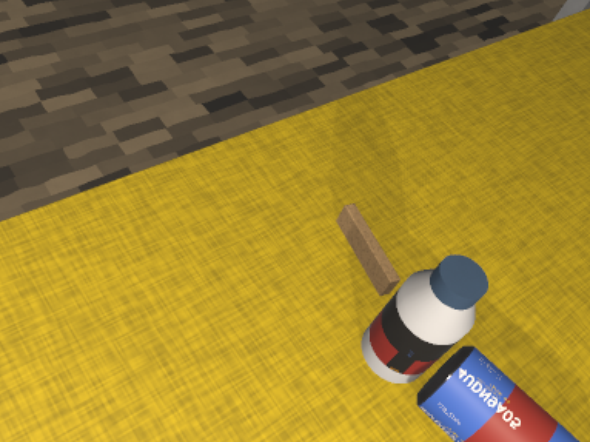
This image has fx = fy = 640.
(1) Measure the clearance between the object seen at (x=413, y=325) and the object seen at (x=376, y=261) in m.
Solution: ~0.019 m.
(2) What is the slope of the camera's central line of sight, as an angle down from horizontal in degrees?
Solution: ~50°.
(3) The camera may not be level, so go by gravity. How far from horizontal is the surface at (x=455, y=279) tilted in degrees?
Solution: ~1°.
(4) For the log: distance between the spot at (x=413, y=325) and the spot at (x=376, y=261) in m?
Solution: ~0.090 m.
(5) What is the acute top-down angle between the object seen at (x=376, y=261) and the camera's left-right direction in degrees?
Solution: ~64°.
